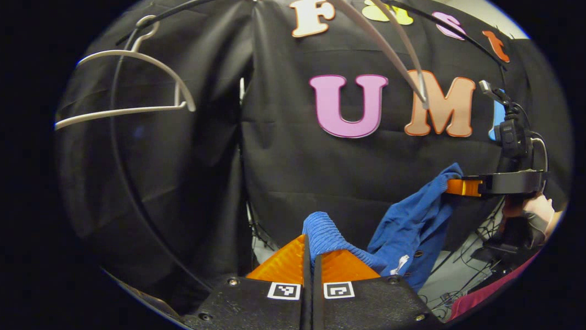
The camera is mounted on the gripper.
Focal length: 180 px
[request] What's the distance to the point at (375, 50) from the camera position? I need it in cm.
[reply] Around 49.7 centimeters
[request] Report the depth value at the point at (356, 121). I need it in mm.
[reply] Around 632 millimeters
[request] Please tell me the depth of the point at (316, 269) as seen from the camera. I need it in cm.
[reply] Around 8.6 centimeters
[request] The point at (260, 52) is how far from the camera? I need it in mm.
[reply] Around 706 millimeters
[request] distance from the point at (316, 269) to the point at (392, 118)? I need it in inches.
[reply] Around 25.7 inches
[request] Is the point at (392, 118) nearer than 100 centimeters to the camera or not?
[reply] Yes
